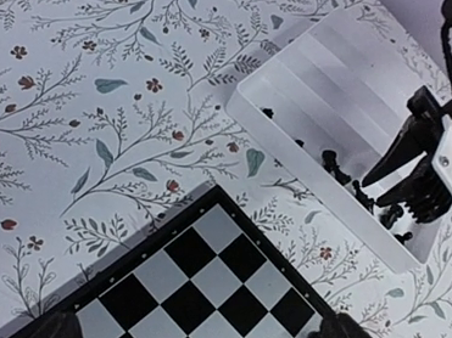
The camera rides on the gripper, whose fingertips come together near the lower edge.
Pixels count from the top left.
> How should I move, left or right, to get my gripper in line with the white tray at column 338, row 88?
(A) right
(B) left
A
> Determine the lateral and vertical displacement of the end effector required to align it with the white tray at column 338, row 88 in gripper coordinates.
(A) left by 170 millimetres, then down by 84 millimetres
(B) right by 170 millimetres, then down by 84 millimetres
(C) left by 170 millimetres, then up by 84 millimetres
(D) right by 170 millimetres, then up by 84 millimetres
B
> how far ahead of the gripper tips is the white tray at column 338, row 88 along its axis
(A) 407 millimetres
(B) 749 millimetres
A
